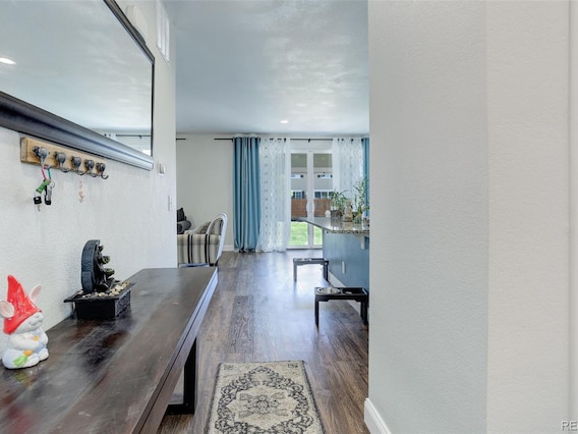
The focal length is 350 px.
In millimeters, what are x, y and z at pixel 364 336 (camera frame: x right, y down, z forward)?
(609, 958, 2822)

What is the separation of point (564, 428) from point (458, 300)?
1.34 feet

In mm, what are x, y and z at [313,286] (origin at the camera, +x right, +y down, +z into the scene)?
(319, 885, 4495)

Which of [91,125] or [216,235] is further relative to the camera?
[216,235]

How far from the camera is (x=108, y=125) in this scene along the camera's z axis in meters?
1.52

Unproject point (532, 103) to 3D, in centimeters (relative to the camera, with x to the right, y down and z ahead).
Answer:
(60, -28, 85)

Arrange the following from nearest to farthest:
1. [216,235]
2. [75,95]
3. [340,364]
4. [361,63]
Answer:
[75,95]
[340,364]
[361,63]
[216,235]

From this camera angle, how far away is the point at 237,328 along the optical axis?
3.02 m

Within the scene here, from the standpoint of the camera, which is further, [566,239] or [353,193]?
[353,193]

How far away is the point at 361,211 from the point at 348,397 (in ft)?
9.62

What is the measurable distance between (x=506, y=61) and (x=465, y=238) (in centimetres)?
45

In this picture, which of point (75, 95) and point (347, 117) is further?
point (347, 117)

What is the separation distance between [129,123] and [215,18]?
1599mm

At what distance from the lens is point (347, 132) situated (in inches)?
297

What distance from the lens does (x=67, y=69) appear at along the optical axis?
1.23m

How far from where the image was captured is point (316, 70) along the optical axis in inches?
158

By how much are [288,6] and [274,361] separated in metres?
2.58

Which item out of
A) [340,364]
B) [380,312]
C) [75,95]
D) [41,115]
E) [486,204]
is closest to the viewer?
[486,204]

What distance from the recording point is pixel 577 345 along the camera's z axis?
88cm

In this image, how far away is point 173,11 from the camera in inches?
108

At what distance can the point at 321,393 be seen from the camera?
197cm

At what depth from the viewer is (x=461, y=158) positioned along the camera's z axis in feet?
3.09

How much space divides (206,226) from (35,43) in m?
4.73
